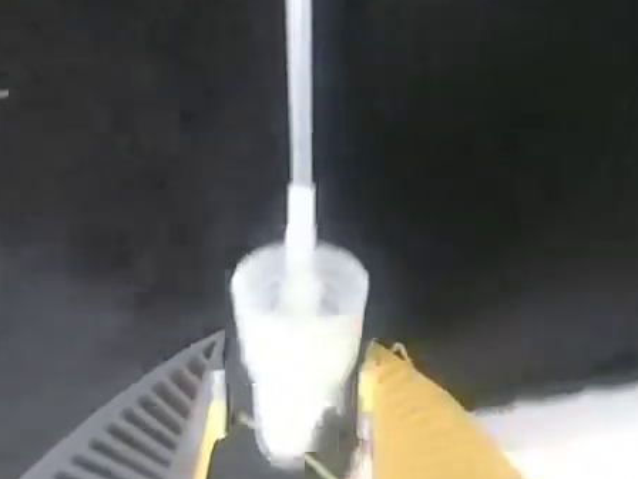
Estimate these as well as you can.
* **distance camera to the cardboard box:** Cardboard box not visible
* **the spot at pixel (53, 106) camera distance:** 4.4 inches
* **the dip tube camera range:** 4.3 inches
